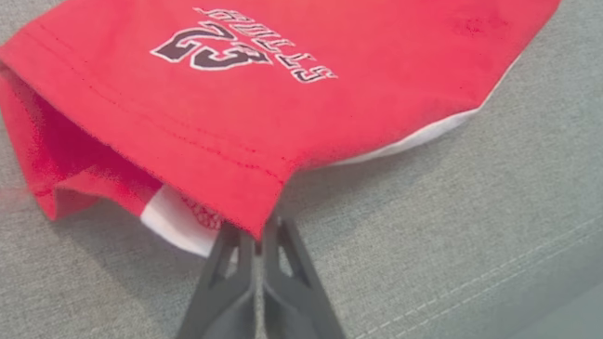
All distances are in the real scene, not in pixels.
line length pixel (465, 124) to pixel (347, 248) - 10.0 centimeters
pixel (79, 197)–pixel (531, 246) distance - 20.8 centimeters
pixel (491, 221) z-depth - 22.8 centimeters
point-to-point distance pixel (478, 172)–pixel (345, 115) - 11.6 centimeters
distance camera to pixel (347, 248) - 19.4 centimeters
